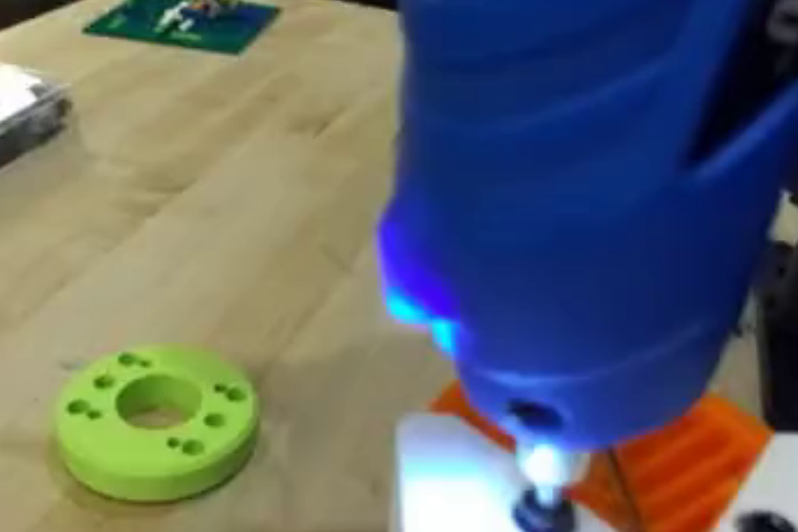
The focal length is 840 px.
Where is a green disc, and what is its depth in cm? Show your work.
Pixel: (156, 429)
Opposite edges: (54, 424), (257, 424)
Apparent span = 257 - 54 = 203 px
True span ~ 8.7 cm
Distance = focal length * true span / apparent span = 840 * 8.7 / 203 = 36.0 cm
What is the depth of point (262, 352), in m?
0.445
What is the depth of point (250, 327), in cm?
46.3
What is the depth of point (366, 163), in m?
0.649
